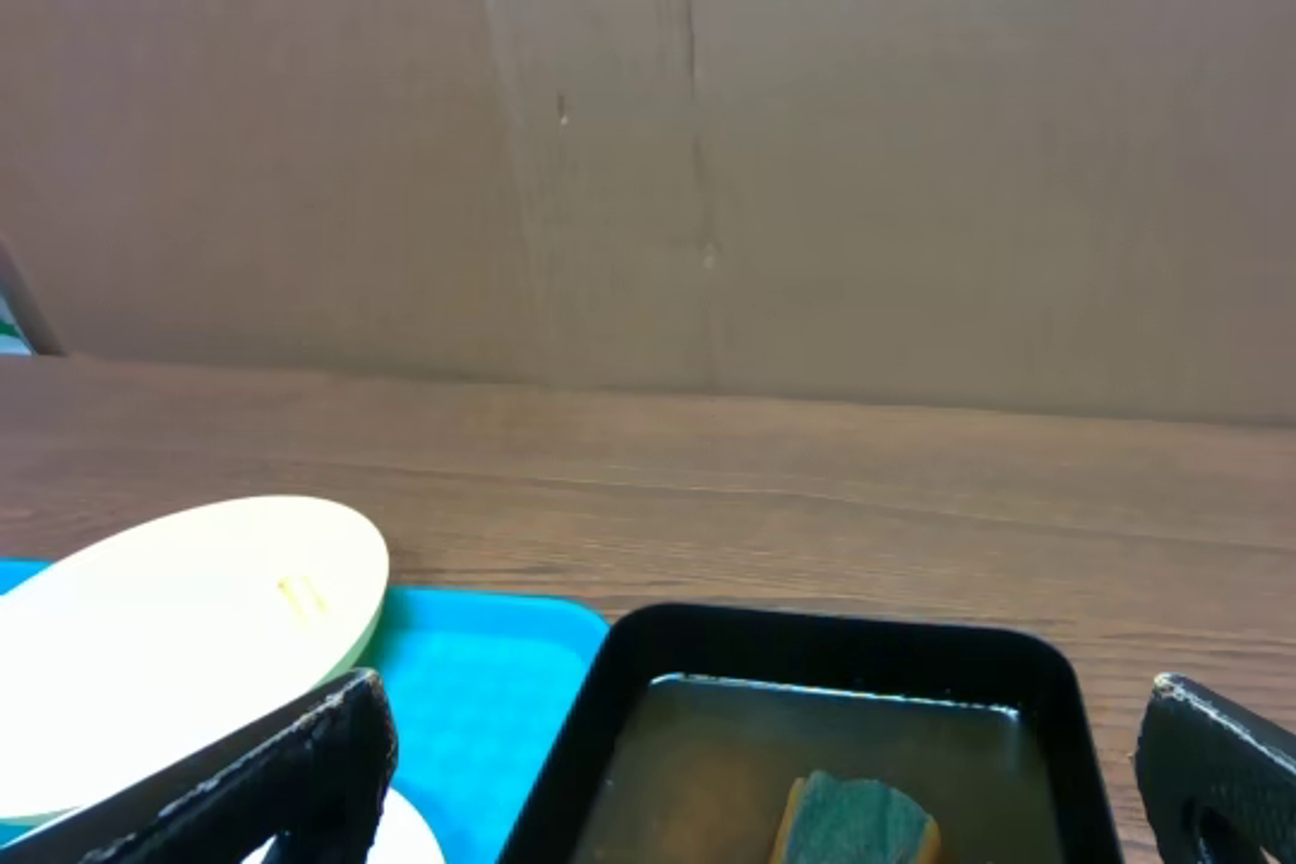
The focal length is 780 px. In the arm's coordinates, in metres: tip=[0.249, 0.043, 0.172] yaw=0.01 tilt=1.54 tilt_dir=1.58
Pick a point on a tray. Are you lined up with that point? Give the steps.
Tray: pixel (738, 697)
Going straight down, the gripper lands: below the image
Error right in the image ≈ -0.014 m
Error up in the image ≈ 0.184 m
Image right, in the arm's axes = (cos(yaw), sin(yaw)) = (cos(0.01), sin(0.01)) = (1.000, 0.010)
Image up, in the arm's axes = (-sin(yaw), cos(yaw)) = (-0.010, 1.000)
Move = error right · image right + error up · image up = -0.014 · (1.000, 0.010) + 0.184 · (-0.010, 1.000) = (-0.016, 0.184) m
Target = tip + move = (0.249, 0.043) + (-0.016, 0.184) = (0.233, 0.227) m
Distance to move = √((-0.016)² + 0.184²) = 0.185 m
Lined up (within 0.02 m)? 0.185 ≥ 0.02, so no
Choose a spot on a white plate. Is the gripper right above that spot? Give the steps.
White plate: pixel (188, 622)
Going straight down, the gripper lands: below the image
Error right in the image ≈ -0.286 m
Error up in the image ≈ 0.227 m
Image right, in the arm's axes = (cos(yaw), sin(yaw)) = (cos(0.01), sin(0.01)) = (1.000, 0.010)
Image up, in the arm's axes = (-sin(yaw), cos(yaw)) = (-0.010, 1.000)
Move = error right · image right + error up · image up = -0.286 · (1.000, 0.010) + 0.227 · (-0.010, 1.000) = (-0.288, 0.224) m
Target = tip + move = (0.249, 0.043) + (-0.288, 0.224) = (-0.039, 0.267) m
Distance to move = √((-0.288)² + 0.224²) = 0.365 m
Lined up (within 0.02 m)? 0.365 ≥ 0.02, so no
